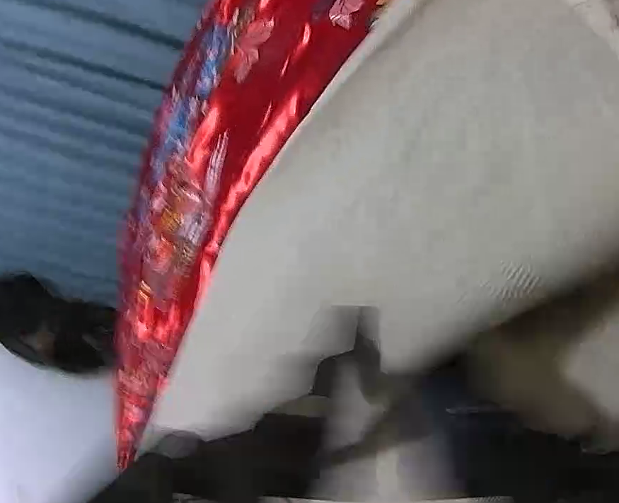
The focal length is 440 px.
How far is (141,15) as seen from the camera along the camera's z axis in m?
2.218

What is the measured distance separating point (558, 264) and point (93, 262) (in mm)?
2942

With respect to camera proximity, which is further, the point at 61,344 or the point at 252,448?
the point at 61,344

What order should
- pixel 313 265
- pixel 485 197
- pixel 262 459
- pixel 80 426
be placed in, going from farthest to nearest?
pixel 80 426 > pixel 313 265 > pixel 485 197 > pixel 262 459

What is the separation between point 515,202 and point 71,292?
3.085 m

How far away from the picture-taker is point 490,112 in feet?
0.337

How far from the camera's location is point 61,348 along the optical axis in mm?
2409

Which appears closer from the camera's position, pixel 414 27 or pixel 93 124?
pixel 414 27

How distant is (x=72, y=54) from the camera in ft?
7.193

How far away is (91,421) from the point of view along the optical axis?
241.6cm

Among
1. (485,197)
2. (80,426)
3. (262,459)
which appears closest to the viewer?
(262,459)

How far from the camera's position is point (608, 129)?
2.97 inches

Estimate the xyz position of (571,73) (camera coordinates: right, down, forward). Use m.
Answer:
(0.061, -0.041, 0.083)

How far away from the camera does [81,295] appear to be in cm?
269.6

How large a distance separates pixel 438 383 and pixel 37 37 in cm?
293.2

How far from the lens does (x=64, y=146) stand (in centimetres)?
232.8

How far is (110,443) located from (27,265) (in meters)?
1.230

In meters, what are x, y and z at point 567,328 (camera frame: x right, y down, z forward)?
(0.062, 0.021, 0.093)

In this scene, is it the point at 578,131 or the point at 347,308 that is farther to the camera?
the point at 347,308

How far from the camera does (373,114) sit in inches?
5.54

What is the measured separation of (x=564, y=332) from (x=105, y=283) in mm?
2996

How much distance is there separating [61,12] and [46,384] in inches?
89.86

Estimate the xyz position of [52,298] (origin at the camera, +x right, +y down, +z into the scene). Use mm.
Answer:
(-1757, 361, 2616)
